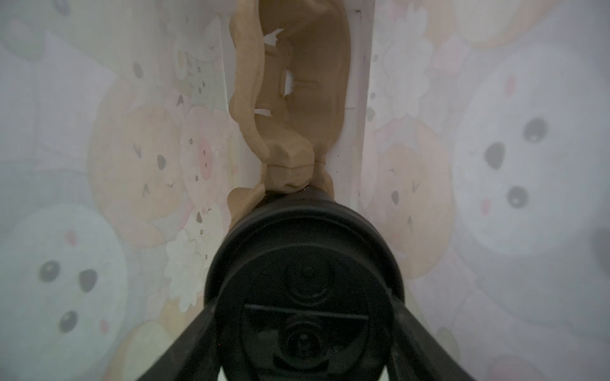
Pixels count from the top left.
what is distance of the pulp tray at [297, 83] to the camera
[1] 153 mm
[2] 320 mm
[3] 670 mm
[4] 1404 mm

1

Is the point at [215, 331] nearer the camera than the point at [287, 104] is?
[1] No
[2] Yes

2

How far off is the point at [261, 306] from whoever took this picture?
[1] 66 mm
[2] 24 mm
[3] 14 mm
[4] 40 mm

1

